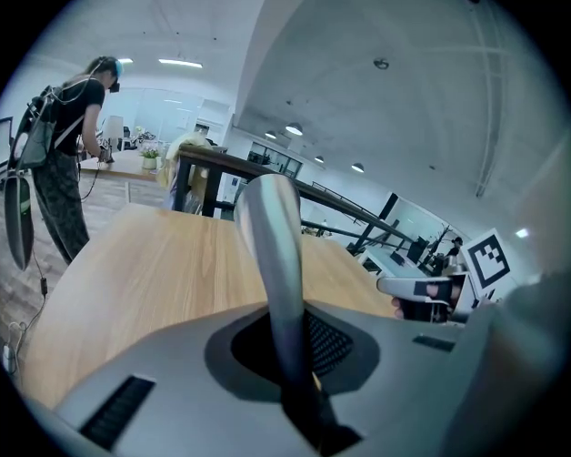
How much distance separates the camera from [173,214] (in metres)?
0.450

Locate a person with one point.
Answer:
(65, 151)

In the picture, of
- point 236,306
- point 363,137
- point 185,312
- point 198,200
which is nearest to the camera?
point 185,312

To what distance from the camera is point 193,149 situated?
0.467 m

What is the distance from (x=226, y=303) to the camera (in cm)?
27.3

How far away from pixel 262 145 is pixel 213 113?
2.838 metres

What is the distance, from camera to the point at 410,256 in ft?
6.273

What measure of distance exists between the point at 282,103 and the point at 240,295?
539.3 cm

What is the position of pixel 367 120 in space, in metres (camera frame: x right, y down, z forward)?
(2.250, -2.968, 2.863)

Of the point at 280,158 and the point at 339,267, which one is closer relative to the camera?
the point at 339,267

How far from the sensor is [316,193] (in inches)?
31.77

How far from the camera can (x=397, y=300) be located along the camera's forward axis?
0.510 ft

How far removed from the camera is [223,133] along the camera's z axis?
3654 mm

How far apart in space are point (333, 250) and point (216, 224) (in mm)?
640

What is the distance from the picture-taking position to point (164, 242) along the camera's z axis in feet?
1.059

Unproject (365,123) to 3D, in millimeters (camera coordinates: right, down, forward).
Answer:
(2262, -3008, 3032)

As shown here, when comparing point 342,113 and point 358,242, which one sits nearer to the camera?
point 358,242

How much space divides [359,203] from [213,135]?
249.36 inches
